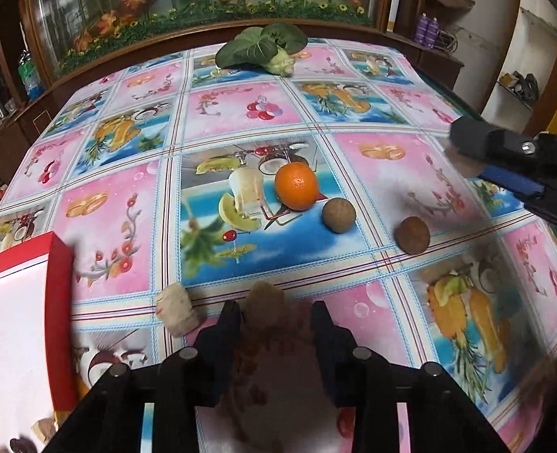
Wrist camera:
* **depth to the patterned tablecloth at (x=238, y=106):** 26 centimeters
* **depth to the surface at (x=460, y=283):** 14 centimeters
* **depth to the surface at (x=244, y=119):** 24 centimeters
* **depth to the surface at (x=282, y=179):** 15 centimeters
